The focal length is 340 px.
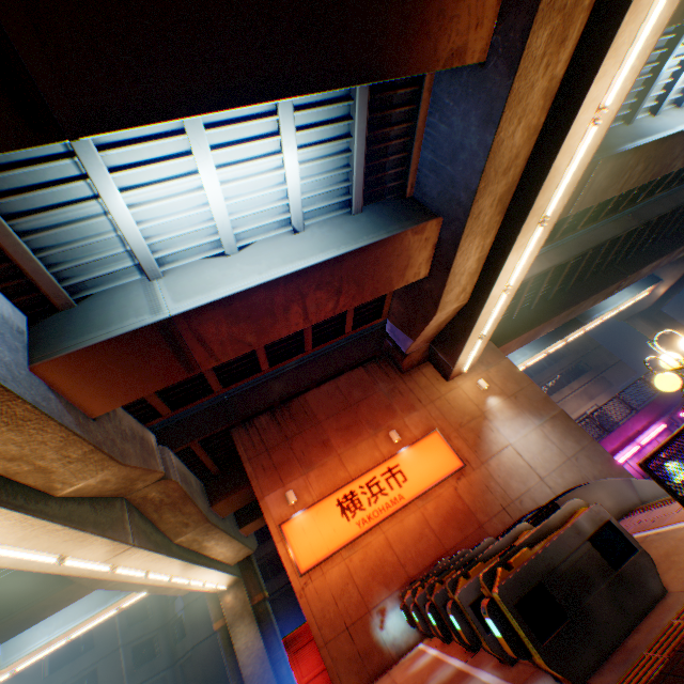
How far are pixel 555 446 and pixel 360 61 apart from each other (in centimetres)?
1403

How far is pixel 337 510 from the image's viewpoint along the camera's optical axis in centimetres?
1163

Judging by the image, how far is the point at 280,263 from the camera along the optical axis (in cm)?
801

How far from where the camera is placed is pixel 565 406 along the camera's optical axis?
4225 centimetres

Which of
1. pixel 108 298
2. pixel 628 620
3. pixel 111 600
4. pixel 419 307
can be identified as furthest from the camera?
pixel 111 600

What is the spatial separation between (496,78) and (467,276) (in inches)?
201

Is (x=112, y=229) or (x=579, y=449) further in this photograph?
(x=579, y=449)

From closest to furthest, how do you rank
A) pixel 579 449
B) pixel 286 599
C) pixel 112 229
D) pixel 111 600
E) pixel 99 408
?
pixel 112 229
pixel 99 408
pixel 579 449
pixel 111 600
pixel 286 599

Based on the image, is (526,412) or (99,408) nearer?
(99,408)

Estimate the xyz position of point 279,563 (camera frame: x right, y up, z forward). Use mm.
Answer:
(-5867, -20811, 32094)

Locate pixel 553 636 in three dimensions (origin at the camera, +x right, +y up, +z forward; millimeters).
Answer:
(2378, -3318, 3854)

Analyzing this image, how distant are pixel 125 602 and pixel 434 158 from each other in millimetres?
24764

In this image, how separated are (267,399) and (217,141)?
1007 cm

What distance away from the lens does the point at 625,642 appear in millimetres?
3740

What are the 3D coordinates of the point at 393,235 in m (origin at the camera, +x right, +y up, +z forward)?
(1.33, 2.72, 8.75)

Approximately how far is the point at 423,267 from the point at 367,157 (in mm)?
3539

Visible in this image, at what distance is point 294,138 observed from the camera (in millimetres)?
7000

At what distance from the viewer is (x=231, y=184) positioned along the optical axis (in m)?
7.25

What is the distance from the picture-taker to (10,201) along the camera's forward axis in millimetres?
5613

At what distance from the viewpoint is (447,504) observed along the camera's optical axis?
39.2ft

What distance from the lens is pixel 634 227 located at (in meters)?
22.4

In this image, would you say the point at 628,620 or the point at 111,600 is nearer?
the point at 628,620

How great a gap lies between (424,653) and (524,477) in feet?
22.4
